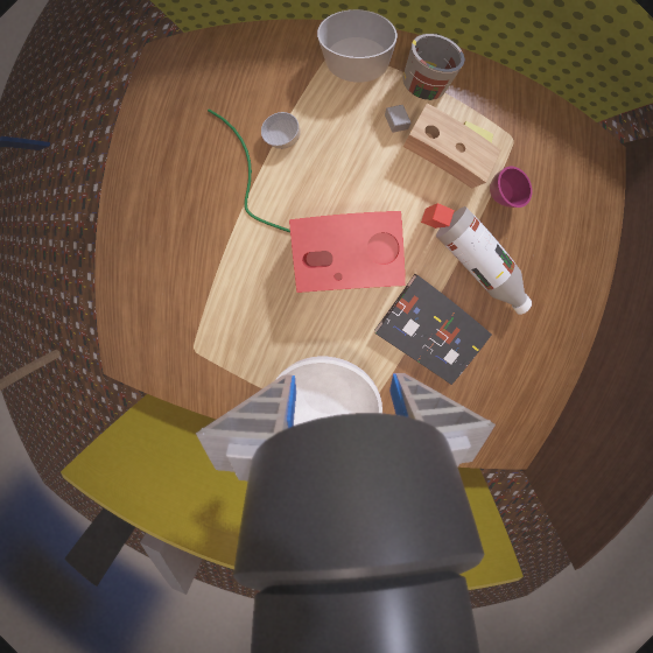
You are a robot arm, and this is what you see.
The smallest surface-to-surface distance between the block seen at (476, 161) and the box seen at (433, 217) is 2.5 in.
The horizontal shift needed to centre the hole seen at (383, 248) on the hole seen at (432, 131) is 6.7 in.
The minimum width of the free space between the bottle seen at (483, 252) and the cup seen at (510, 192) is 1.9 in.
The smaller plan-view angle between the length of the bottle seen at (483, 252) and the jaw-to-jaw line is 40°.
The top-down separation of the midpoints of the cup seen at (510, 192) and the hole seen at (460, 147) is 3.7 in.
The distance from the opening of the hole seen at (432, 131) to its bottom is 1.1 in.
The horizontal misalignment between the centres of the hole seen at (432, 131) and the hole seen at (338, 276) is 8.8 in.
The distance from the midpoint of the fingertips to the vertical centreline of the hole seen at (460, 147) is 9.6 in.
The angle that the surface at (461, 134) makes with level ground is 0°.
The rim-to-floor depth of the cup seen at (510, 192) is 1.6 in.
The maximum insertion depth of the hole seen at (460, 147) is 0.3 in.
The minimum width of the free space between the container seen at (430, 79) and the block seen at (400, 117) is 1.6 in.
